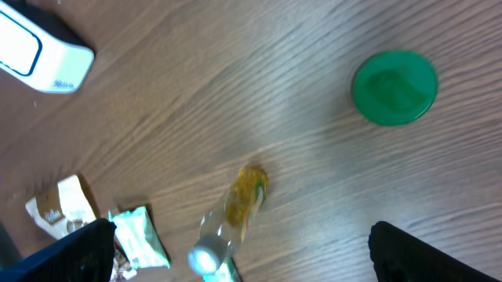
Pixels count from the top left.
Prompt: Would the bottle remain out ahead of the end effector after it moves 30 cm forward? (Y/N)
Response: N.

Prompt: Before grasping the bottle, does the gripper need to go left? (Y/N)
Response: Y.

